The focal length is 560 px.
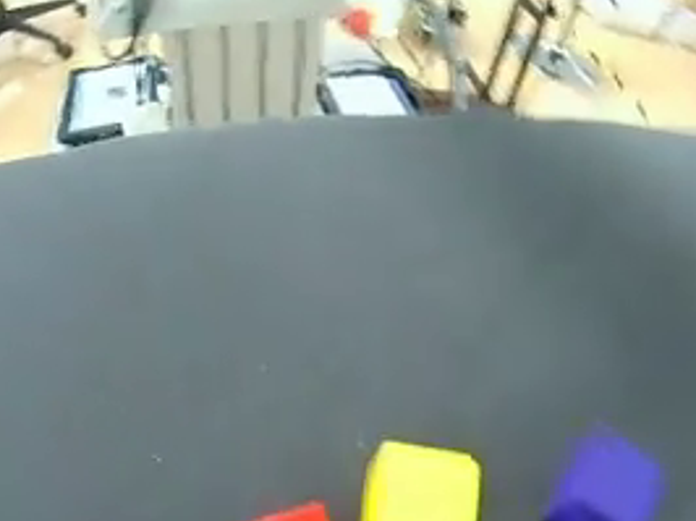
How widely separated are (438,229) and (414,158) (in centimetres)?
5.0

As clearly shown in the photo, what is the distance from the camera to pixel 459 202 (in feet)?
0.89

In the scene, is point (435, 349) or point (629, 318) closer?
point (435, 349)

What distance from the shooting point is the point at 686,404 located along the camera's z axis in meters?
0.22

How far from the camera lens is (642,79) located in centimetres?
196.3

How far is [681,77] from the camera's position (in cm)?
209.3

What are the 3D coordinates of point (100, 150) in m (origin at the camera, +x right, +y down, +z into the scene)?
(-0.129, -0.063, 0.270)

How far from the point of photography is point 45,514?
15.7cm

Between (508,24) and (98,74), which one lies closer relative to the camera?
(98,74)

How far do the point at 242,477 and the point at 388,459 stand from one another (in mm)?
55

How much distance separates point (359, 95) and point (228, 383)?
917 mm

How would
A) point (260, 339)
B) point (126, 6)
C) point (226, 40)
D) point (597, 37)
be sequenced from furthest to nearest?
point (597, 37) → point (226, 40) → point (126, 6) → point (260, 339)

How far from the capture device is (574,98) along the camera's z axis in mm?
1732

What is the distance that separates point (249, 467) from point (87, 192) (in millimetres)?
159

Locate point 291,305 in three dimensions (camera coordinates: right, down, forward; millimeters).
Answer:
(-23, 18, 223)

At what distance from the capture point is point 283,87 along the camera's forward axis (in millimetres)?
613

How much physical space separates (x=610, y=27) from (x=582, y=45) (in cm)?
44.0

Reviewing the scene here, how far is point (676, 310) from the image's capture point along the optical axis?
9.93 inches

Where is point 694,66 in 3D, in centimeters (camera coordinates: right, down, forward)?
(167.3, -104.8, 222.6)

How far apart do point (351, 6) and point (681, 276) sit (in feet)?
1.16

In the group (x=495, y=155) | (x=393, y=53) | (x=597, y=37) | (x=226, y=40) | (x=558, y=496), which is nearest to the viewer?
(x=558, y=496)

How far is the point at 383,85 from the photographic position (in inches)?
42.05

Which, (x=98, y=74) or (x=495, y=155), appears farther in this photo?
(x=98, y=74)
